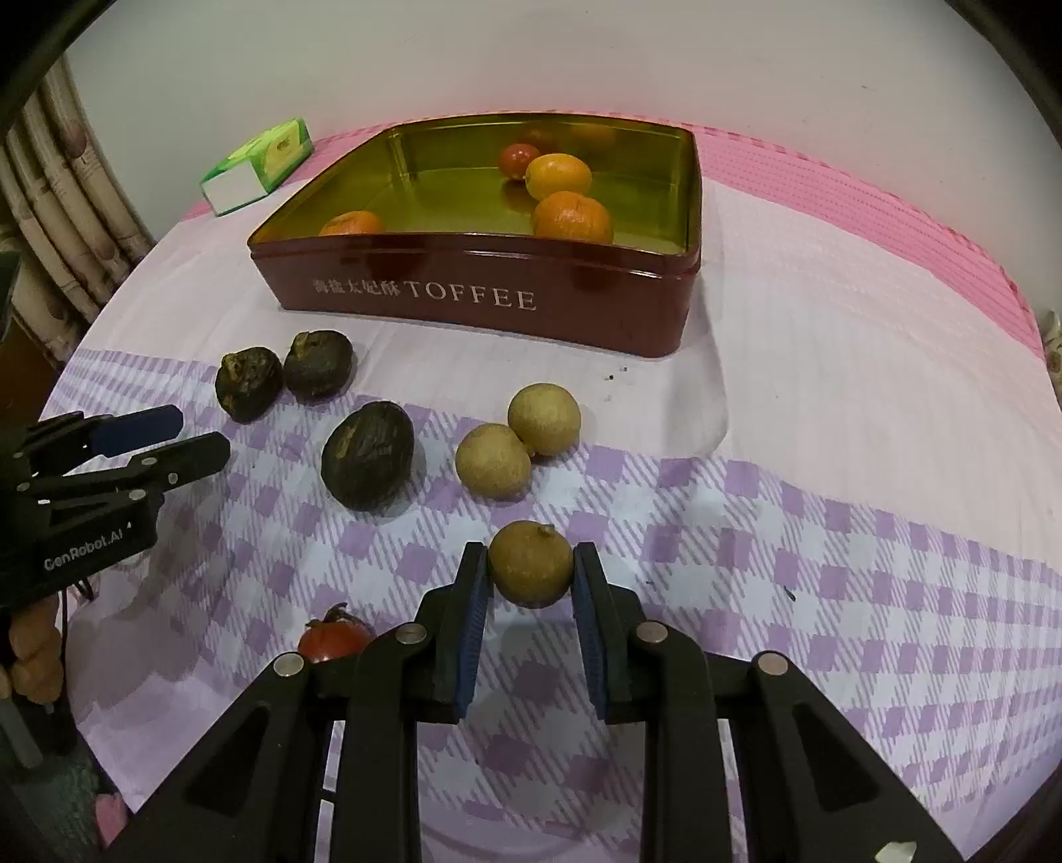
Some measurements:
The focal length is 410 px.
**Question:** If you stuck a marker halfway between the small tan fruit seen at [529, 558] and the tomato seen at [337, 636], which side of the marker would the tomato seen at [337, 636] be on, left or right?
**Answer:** left

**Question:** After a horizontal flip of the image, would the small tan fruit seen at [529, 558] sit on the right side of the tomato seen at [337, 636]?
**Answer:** no

